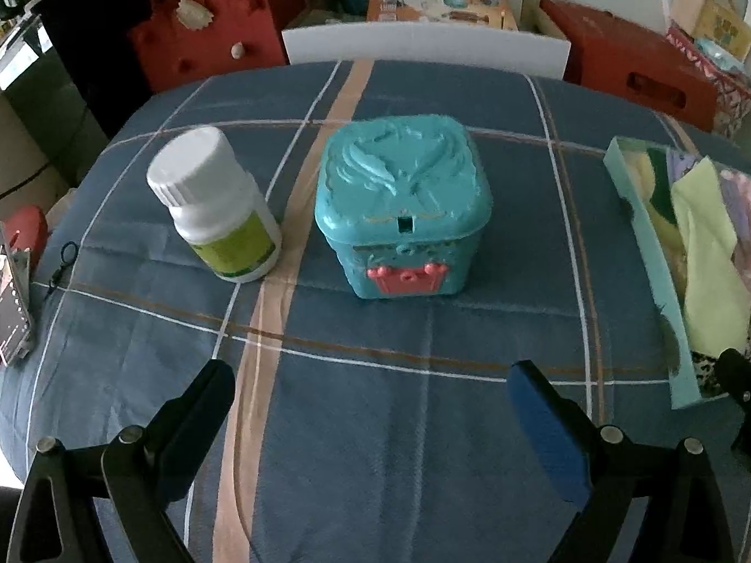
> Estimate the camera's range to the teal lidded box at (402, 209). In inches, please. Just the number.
5.6
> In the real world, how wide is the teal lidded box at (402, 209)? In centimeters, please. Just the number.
8.1
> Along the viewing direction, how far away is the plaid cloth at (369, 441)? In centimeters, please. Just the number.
17.1
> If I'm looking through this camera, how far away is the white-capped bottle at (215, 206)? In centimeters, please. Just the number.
17.4
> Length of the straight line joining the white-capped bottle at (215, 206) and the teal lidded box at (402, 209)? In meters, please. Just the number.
0.105
